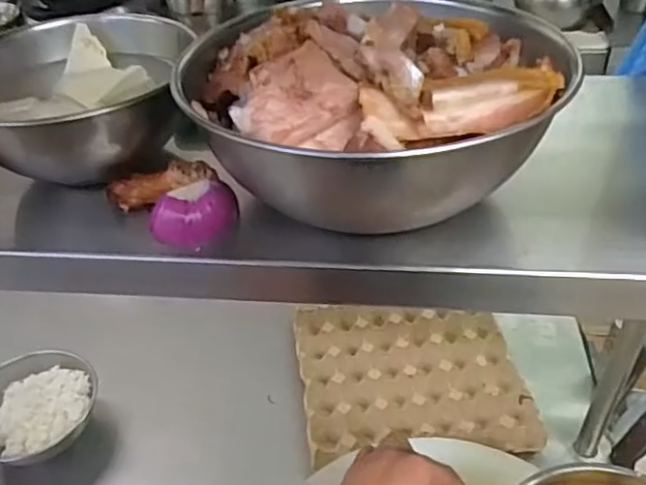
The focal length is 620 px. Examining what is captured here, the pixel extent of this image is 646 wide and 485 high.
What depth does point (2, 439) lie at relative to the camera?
798mm

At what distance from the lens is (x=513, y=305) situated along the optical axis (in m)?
0.98

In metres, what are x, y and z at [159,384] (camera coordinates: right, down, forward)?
(-0.234, 0.203, 0.865)

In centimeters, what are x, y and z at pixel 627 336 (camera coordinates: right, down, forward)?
(31.9, 10.0, 65.7)

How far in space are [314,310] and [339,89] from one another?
654 millimetres

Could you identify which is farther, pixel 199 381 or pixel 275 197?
pixel 199 381

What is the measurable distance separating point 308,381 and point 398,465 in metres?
0.34

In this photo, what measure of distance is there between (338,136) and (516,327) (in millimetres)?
705

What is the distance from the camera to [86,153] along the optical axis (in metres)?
0.39

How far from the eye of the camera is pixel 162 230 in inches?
14.26

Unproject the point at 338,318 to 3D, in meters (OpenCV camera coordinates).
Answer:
(0.023, 0.114, 0.927)

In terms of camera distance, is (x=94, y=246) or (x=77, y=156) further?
(x=94, y=246)

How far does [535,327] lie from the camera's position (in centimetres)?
93.0

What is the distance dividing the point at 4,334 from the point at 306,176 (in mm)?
669

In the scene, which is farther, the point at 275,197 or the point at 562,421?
the point at 562,421

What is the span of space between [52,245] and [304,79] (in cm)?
25.4

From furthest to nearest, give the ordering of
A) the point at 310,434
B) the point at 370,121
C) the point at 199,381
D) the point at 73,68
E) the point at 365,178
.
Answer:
the point at 199,381, the point at 310,434, the point at 73,68, the point at 365,178, the point at 370,121

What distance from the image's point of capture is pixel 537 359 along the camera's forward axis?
0.89 meters

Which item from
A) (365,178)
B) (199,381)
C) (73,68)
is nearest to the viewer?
(365,178)

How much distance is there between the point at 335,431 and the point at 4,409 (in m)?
0.45

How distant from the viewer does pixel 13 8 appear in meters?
2.51

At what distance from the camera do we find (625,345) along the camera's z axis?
66.2 centimetres

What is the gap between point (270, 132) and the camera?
29.9 cm
